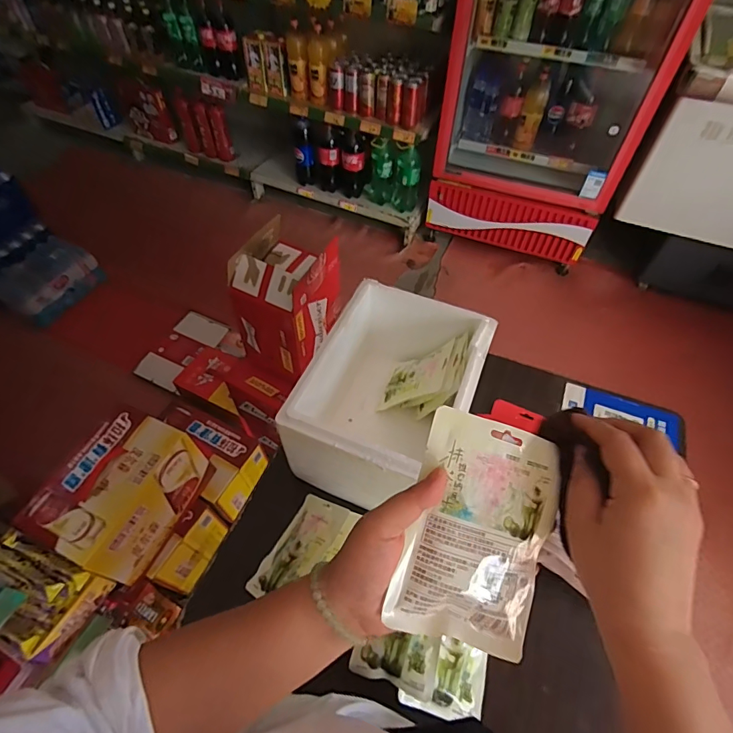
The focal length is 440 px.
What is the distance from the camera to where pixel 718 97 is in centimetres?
123.4

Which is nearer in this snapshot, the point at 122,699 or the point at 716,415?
the point at 122,699

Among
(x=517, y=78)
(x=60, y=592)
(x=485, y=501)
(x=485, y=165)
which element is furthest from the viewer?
(x=485, y=165)

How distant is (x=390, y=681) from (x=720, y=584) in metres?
1.16

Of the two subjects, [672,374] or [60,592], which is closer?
[60,592]

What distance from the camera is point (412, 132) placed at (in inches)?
64.92

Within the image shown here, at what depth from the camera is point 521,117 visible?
161.5cm

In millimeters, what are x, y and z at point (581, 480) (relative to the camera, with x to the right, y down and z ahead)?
(140, 74, 284)

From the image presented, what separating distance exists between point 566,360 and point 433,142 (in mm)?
1001

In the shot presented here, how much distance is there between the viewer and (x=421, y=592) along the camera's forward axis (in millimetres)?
278

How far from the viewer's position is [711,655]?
1106 millimetres

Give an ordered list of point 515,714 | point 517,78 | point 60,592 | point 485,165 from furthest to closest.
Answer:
point 485,165 > point 517,78 > point 60,592 > point 515,714

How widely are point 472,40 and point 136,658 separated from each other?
71.22 inches

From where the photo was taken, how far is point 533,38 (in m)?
1.41

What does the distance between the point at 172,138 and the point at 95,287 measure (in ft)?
2.95

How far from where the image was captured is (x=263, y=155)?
2.06m

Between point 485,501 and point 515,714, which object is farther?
point 515,714

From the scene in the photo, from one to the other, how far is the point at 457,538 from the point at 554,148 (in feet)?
5.79

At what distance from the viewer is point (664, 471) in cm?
26.4

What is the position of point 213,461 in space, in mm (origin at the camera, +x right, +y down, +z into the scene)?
(-353, 220, 1004)

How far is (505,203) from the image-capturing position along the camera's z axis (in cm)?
174.1

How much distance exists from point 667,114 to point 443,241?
2.823 ft

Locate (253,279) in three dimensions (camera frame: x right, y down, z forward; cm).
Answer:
(-23.7, -18.4, 91.6)
